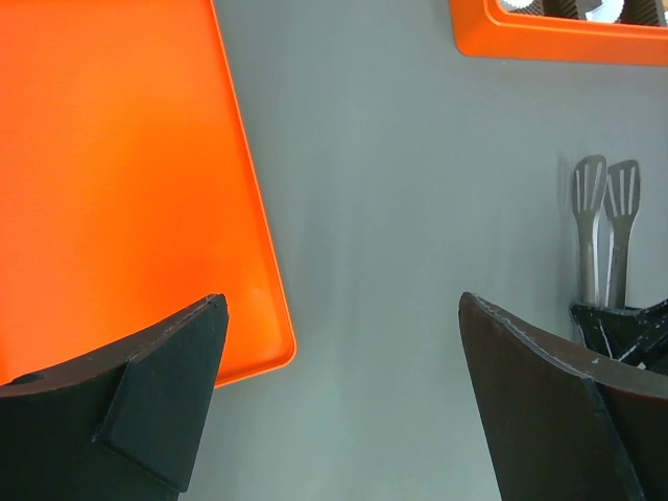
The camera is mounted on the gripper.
From the fingertips, the distance to the flat orange lid at (116, 177) comes to 23.5 cm.
